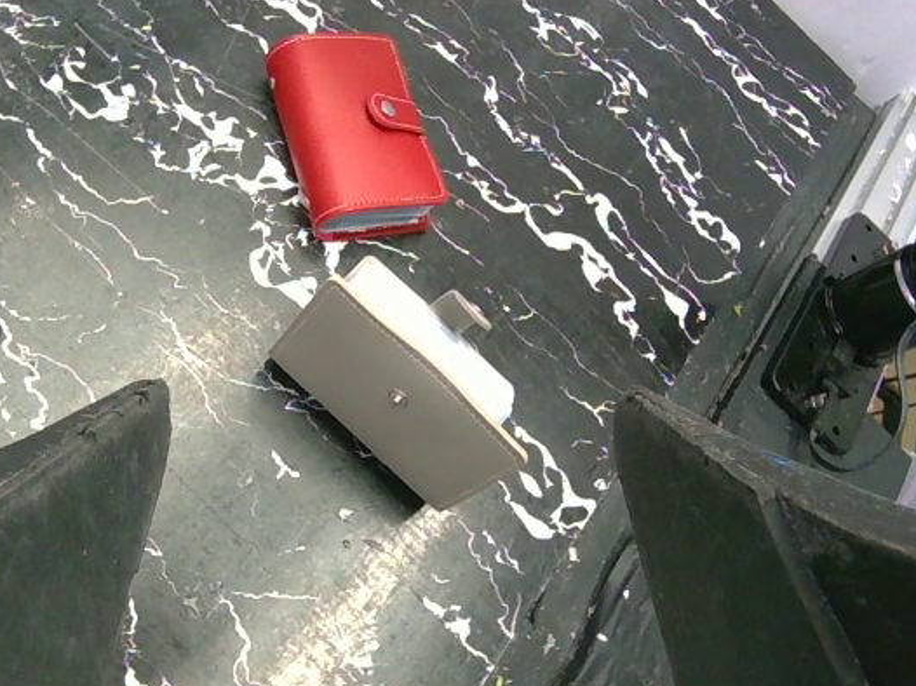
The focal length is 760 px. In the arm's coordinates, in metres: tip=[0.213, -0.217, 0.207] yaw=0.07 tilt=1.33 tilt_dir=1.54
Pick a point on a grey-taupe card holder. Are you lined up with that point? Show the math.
Grey-taupe card holder: at (356, 364)
Going straight down, the gripper lands at: (213, 534)
Gap right in the image ≈ 0.043 m
Gap up in the image ≈ 0.063 m
Image right, in the arm's axes = (cos(yaw), sin(yaw)) = (cos(0.07), sin(0.07)) = (0.998, 0.070)
Image up, in the arm's axes = (-sin(yaw), cos(yaw)) = (-0.070, 0.998)
Move = gap right * image right + gap up * image up = 0.043 * (0.998, 0.070) + 0.063 * (-0.070, 0.998) = (0.039, 0.066) m
New position = tip + move = (0.213, -0.217) + (0.039, 0.066) = (0.252, -0.151) m
Length of the move = sqrt(0.039^2 + 0.066^2) = 0.077 m
Lined up (within 0.02 m)? 0.077 >= 0.02, so no
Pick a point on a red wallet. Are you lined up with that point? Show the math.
Red wallet: at (370, 176)
Going straight down, the gripper lands at: (213, 534)
Gap right in the image ≈ 0.053 m
Gap up in the image ≈ 0.169 m
Image right, in the arm's axes = (cos(yaw), sin(yaw)) = (cos(0.07), sin(0.07)) = (0.998, 0.070)
Image up, in the arm's axes = (-sin(yaw), cos(yaw)) = (-0.070, 0.998)
Move = gap right * image right + gap up * image up = 0.053 * (0.998, 0.070) + 0.169 * (-0.070, 0.998) = (0.041, 0.172) m
New position = tip + move = (0.213, -0.217) + (0.041, 0.172) = (0.254, -0.045) m
Length of the move = sqrt(0.041^2 + 0.172^2) = 0.177 m
Lined up (within 0.02 m)? 0.177 >= 0.02, so no
